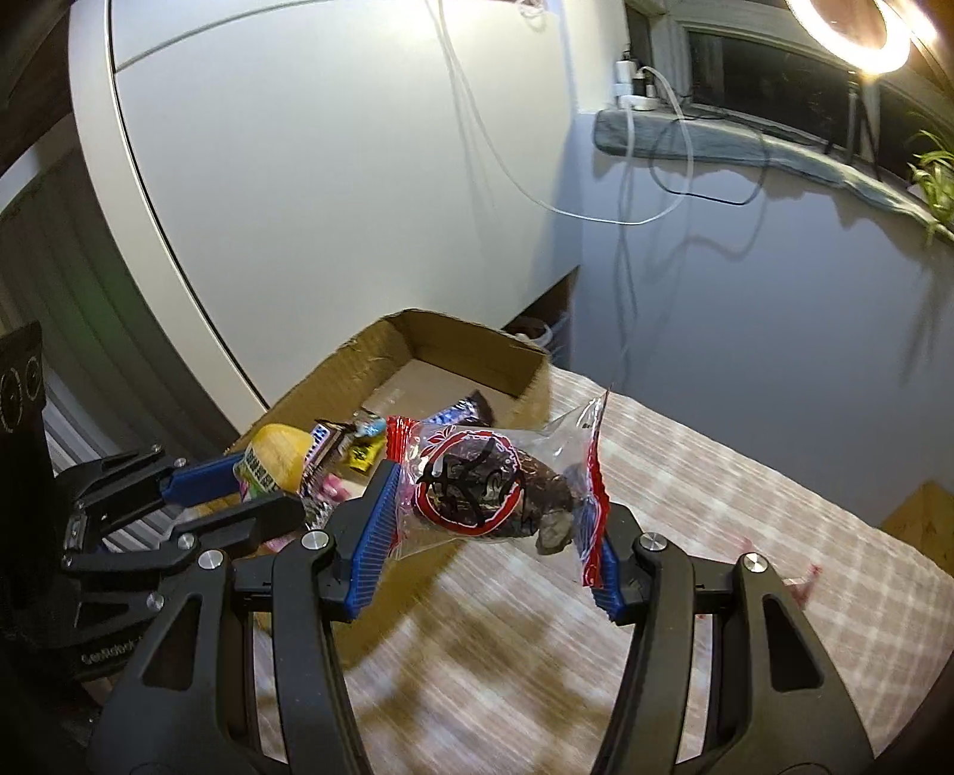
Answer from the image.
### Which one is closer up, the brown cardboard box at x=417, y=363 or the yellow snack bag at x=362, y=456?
The yellow snack bag

